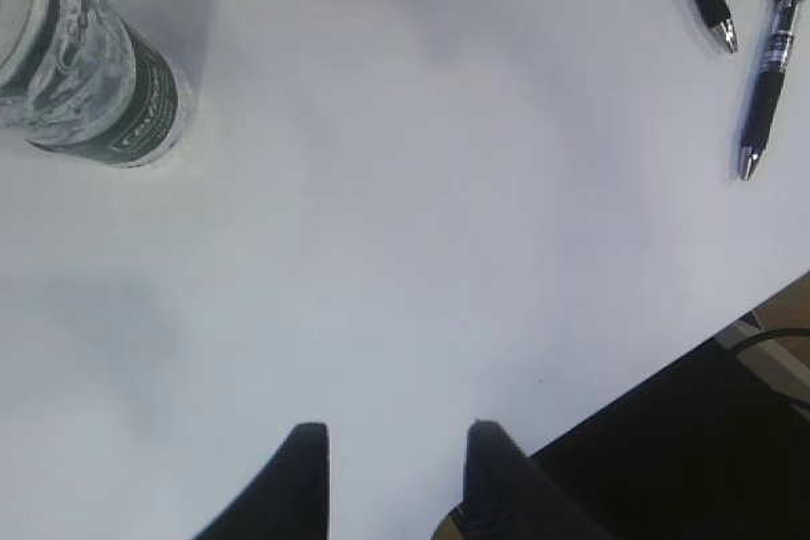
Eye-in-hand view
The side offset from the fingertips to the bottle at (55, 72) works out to 4.3 in to the left.
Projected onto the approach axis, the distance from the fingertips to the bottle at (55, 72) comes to 4.8 in.
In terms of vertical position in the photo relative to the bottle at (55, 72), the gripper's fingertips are further down.
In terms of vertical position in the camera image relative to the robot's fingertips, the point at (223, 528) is further down.
